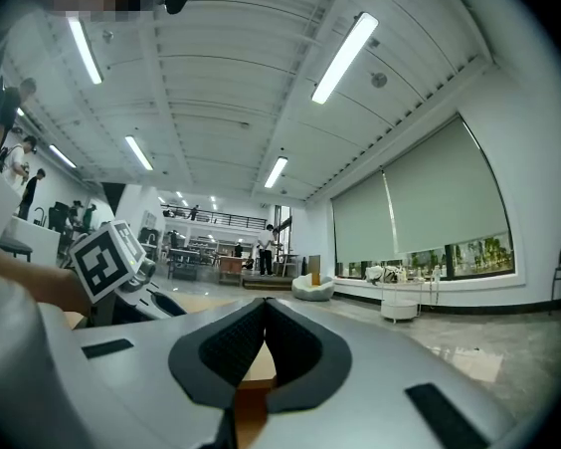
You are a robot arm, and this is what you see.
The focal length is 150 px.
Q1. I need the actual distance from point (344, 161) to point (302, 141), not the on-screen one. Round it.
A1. About 44 in

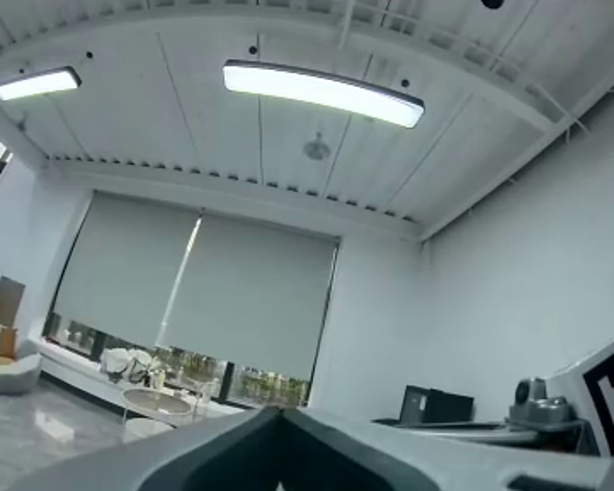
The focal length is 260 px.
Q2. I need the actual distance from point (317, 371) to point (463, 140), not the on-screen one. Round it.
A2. About 100 in

